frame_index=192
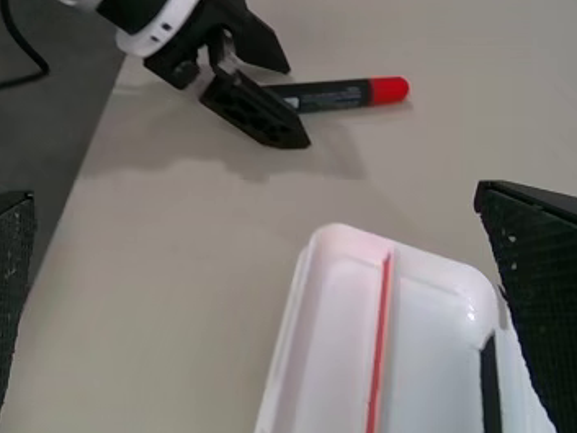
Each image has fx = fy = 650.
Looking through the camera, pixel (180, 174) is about 34cm away.
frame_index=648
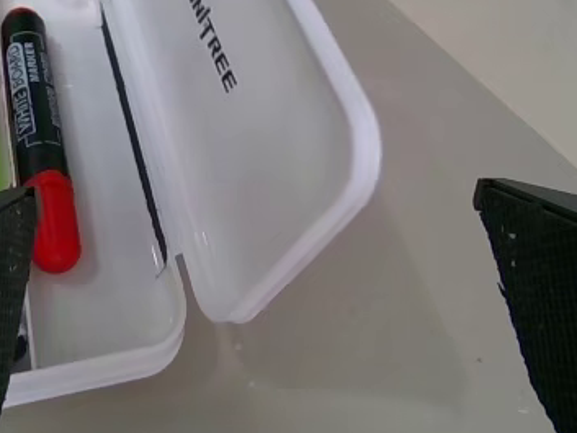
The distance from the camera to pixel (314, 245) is 17cm.
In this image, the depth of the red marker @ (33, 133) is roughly 24cm.
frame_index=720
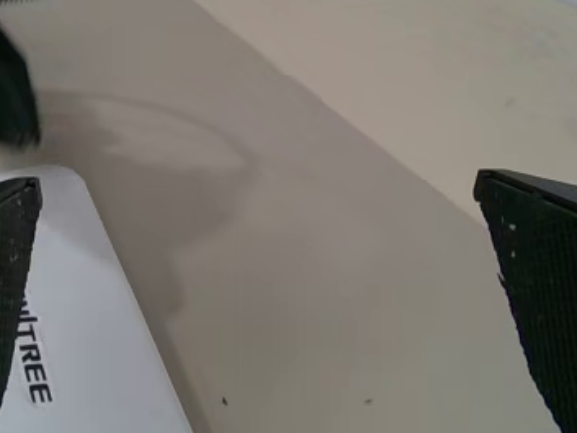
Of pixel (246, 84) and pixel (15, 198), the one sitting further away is pixel (246, 84).
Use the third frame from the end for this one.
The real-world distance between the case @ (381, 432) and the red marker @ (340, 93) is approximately 21cm.
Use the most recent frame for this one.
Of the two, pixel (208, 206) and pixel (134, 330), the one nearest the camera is pixel (134, 330).
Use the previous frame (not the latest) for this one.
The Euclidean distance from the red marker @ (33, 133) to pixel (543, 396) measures 21cm.
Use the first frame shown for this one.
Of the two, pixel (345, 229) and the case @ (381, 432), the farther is pixel (345, 229).
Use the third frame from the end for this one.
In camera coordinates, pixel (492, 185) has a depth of 11cm.
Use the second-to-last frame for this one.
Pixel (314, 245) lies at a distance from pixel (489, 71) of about 26cm.
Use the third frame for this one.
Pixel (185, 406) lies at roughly 26cm from the camera.
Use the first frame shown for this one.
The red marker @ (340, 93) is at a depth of 40cm.
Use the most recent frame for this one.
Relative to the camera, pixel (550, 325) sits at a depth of 9cm.
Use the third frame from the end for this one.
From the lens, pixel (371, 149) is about 38cm away.
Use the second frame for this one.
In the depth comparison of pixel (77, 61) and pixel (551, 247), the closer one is pixel (551, 247).
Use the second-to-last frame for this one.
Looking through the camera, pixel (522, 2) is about 44cm away.
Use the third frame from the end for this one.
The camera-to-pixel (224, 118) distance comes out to 36cm.
